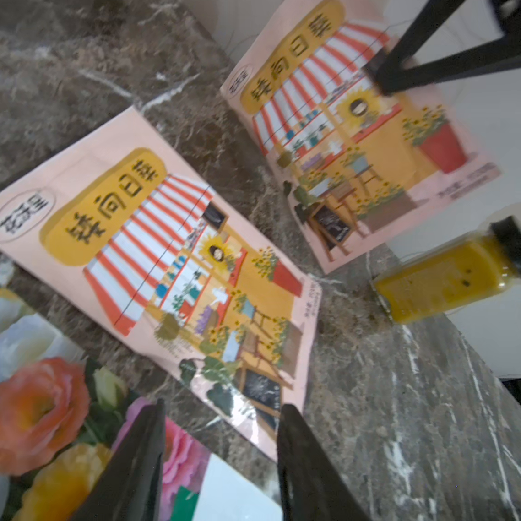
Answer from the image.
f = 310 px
remaining stroke from the fingertips to the yellow jar @ (461, 274)	13.2 centimetres
the striped-awning seed packet @ (113, 222) vertical alignment error from the gripper axis, hand camera	Up: 2.9 centimetres
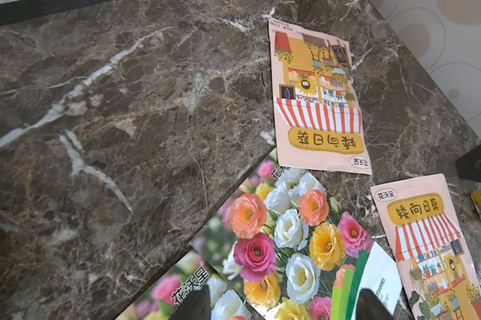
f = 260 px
remaining stroke from the fingertips to the flower packet @ (415, 204)	17.4 centimetres
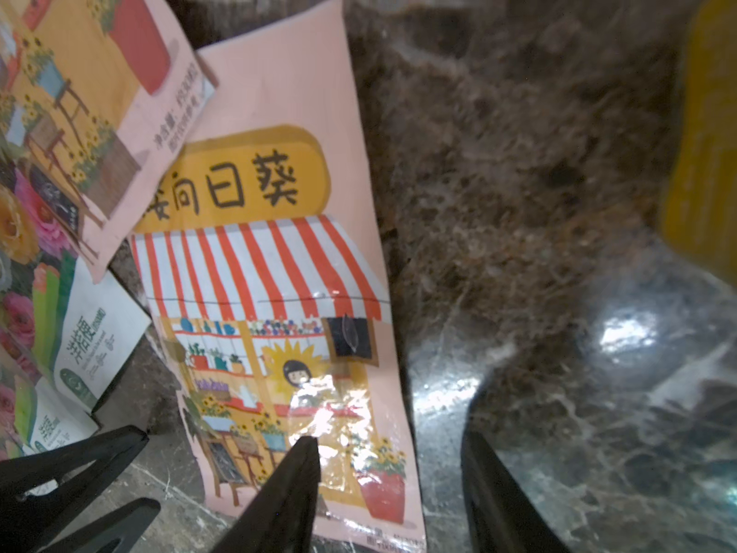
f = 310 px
remaining stroke from the fingertips to the striped-awning seed packet @ (257, 244)	2.8 centimetres
